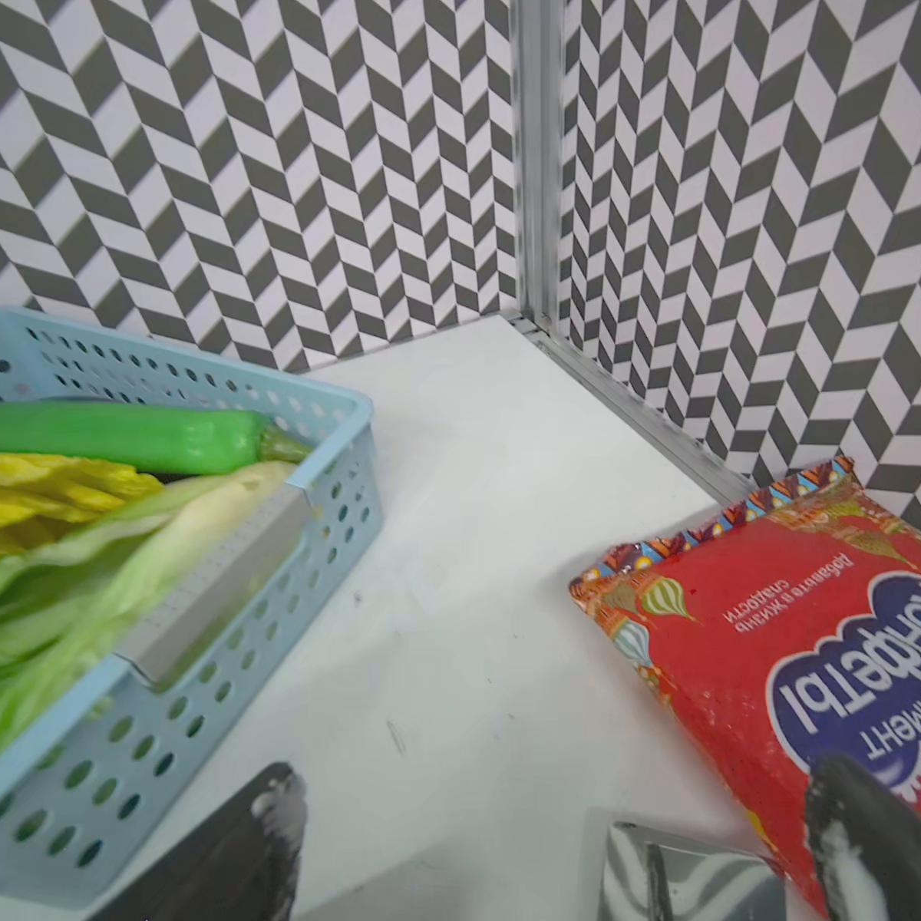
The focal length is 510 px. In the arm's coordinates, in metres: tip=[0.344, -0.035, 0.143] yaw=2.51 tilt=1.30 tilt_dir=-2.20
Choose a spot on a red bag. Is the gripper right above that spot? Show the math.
Red bag: pixel (903, 678)
Where the gripper would land: below the image
Gap right in the image ~ 0.147 m
Gap up in the image ~ 0.065 m
Image right, in the arm's axes = (cos(yaw), sin(yaw)) = (cos(2.51), sin(2.51)) = (-0.807, 0.590)
Image up, in the arm's axes = (-sin(yaw), cos(yaw)) = (-0.590, -0.807)
Move = gap right * image right + gap up * image up = 0.147 * (-0.807, 0.590) + 0.065 * (-0.590, -0.807) = (-0.157, 0.034) m
New position = tip + move = (0.344, -0.035) + (-0.157, 0.034) = (0.187, -0.001) m
Distance to move = sqrt((-0.157)**2 + 0.034**2) = 0.161 m
Lined up (within 0.02 m)? 0.161 >= 0.02, so no
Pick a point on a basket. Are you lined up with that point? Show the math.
Basket: pixel (130, 351)
Where the gripper would land: below the image
Gap right in the image ~ -0.237 m
Gap up in the image ~ 0.239 m
Image right, in the arm's axes = (cos(yaw), sin(yaw)) = (cos(2.51), sin(2.51)) = (-0.807, 0.590)
Image up, in the arm's axes = (-sin(yaw), cos(yaw)) = (-0.590, -0.807)
Move = gap right * image right + gap up * image up = -0.237 * (-0.807, 0.590) + 0.239 * (-0.590, -0.807) = (0.050, -0.333) m
New position = tip + move = (0.344, -0.035) + (0.050, -0.333) = (0.394, -0.368) m
Distance to move = sqrt(0.050**2 + (-0.333)**2) = 0.337 m
Lined up (within 0.02 m)? 0.337 >= 0.02, so no
